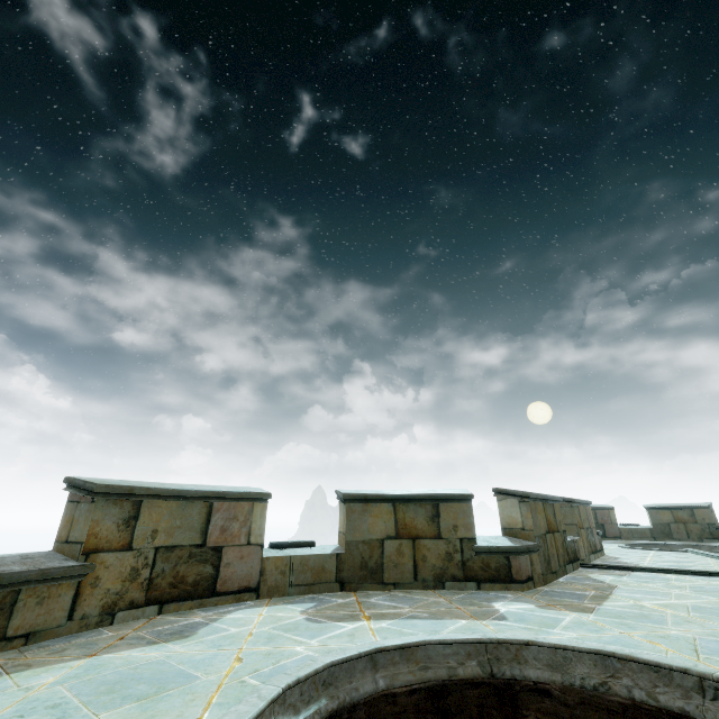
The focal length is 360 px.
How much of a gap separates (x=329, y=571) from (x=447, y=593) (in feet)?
5.99

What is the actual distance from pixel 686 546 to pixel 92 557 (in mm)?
18674

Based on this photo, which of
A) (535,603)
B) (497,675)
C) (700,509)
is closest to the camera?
(497,675)

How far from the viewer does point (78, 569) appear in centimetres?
372

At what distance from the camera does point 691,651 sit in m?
3.09

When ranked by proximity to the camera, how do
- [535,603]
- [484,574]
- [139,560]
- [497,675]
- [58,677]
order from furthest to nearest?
[484,574], [535,603], [139,560], [497,675], [58,677]

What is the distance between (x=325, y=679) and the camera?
8.80ft

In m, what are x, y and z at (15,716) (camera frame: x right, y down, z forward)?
(-2.05, 2.12, 2.14)

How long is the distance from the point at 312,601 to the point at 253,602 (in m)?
0.81

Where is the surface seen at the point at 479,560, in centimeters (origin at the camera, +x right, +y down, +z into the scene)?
(193, 324, 580)

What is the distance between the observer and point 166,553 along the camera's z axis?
179 inches

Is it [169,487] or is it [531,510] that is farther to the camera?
[531,510]

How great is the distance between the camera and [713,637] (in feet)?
11.2

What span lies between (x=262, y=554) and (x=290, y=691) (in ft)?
10.4

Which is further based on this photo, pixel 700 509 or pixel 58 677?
pixel 700 509

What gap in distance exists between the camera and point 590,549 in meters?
9.21

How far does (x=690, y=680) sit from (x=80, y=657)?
4747mm

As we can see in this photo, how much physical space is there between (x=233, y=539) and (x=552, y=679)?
4037 millimetres

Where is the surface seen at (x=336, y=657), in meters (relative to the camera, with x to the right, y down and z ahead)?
(-0.18, 2.35, 2.83)

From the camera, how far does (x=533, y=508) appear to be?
657cm

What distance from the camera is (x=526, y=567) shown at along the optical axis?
228 inches

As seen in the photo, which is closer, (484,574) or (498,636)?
(498,636)

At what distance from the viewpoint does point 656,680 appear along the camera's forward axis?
2.69m
